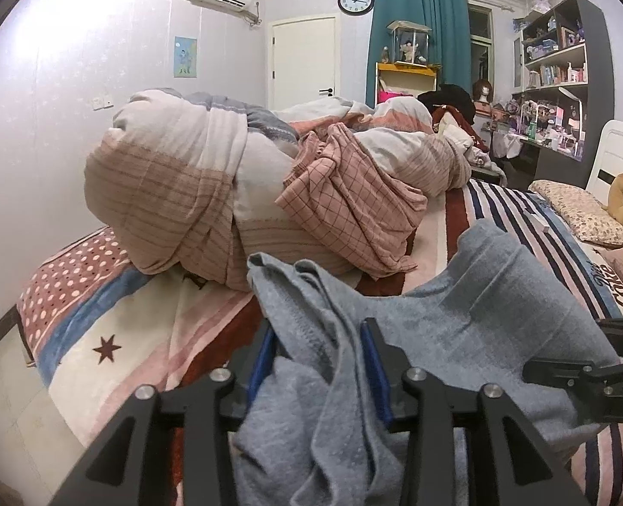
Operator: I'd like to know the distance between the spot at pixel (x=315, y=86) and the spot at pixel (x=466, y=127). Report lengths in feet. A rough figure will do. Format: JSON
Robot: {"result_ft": 6}
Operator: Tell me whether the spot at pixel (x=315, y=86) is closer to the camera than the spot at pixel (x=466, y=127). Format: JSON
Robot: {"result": false}
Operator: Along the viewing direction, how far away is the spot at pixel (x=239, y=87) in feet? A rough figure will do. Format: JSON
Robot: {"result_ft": 8}
